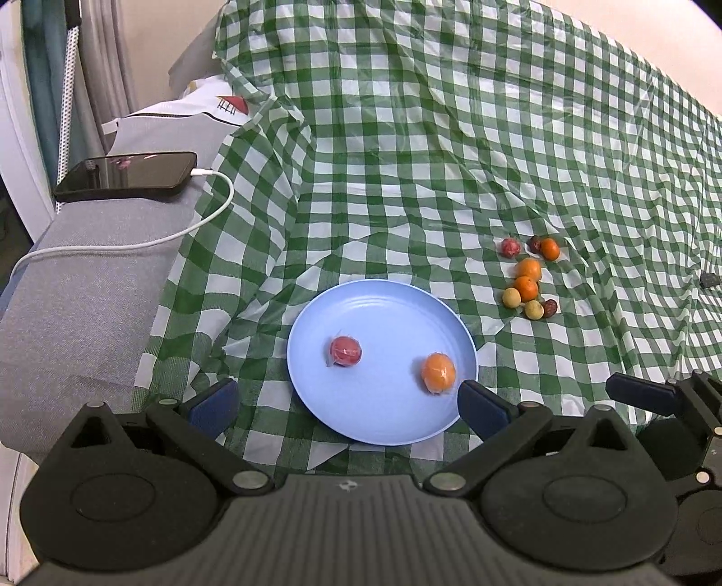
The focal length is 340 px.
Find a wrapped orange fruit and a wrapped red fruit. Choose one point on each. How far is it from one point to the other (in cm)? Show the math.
Wrapped orange fruit: at (438, 372), depth ≈ 32.3 cm
Wrapped red fruit: at (344, 352), depth ≈ 33.1 cm
Gap across the image ≈ 9.5 cm
Depth gap = 33.1 − 32.3 = 0.8 cm
Distance = √(gap across the image² + depth gap²) = √(9.5² + 0.8²) = 9.5 cm
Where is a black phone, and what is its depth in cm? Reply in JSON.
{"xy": [126, 176], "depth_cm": 26.7}
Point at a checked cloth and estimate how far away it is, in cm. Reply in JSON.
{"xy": [451, 135], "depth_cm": 56.1}
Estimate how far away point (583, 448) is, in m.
0.06
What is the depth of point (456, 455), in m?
0.29
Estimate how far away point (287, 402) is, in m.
0.31
